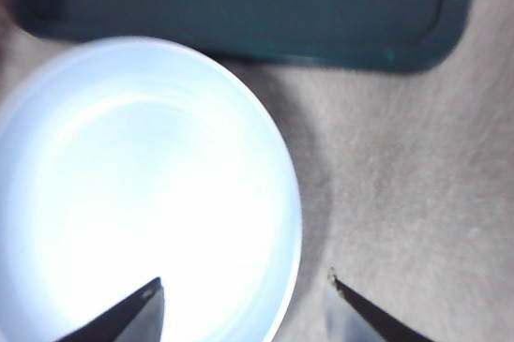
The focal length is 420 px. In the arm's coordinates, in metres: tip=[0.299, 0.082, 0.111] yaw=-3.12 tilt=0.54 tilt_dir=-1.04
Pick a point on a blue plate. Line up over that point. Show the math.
Blue plate: pixel (22, 152)
Where the gripper would land: (300, 281)
Gap right in the picture ~ -0.176 m
Gap up in the picture ~ 0.077 m
Picture right, in the arm's axes = (cos(yaw), sin(yaw)) = (cos(-3.12), sin(-3.12)) = (-1.000, -0.022)
Picture up, in the arm's axes = (-sin(yaw), cos(yaw)) = (0.022, -1.000)
Move = gap right * picture right + gap up * picture up = -0.176 * (-1.000, -0.022) + 0.077 * (0.022, -1.000) = (0.178, -0.073) m
Goal = tip + move = (0.299, 0.082) + (0.178, -0.073) = (0.477, 0.009) m
Length of the move = sqrt(0.178**2 + (-0.073)**2) = 0.192 m
Lined up before the move (within 0.02 m)? 0.192 >= 0.02, so no
